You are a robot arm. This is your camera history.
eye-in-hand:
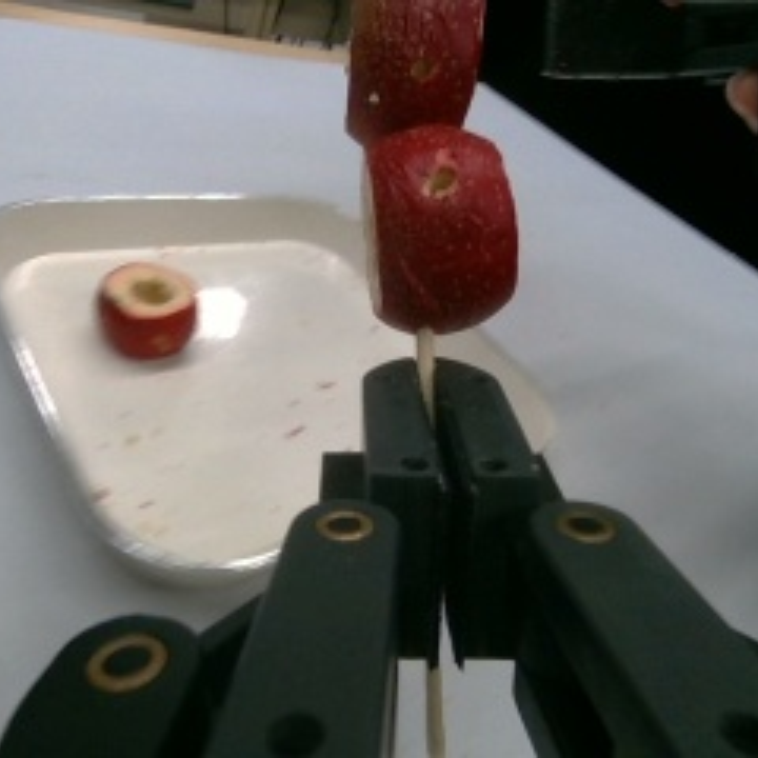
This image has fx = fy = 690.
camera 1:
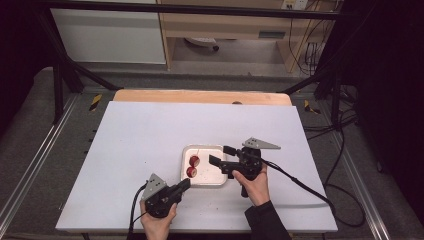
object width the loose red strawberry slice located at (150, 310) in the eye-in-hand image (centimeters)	2.6
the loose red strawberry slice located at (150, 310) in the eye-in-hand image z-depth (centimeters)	19.4
